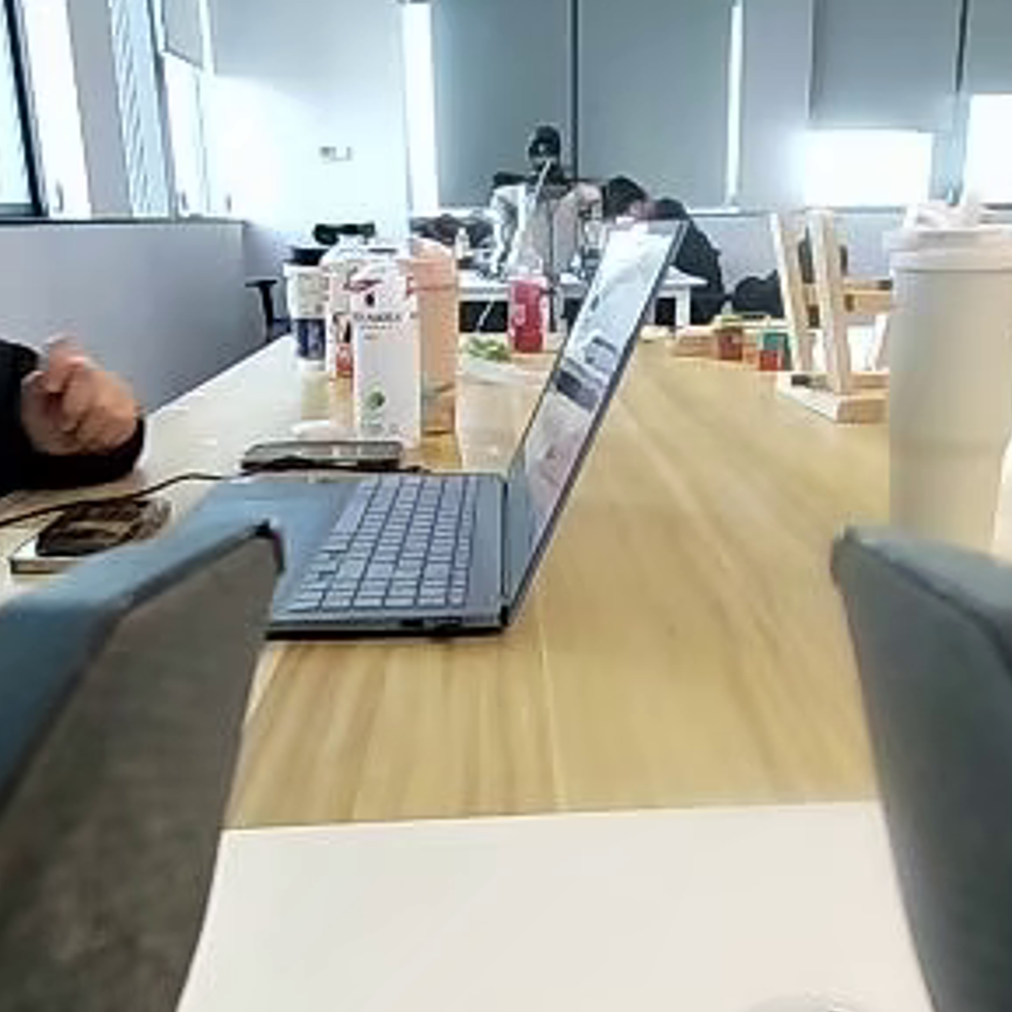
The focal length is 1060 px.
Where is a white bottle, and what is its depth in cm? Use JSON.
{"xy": [383, 309], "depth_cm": 87.3}
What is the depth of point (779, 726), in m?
0.44
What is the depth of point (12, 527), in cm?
73.4
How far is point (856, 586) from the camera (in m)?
0.10
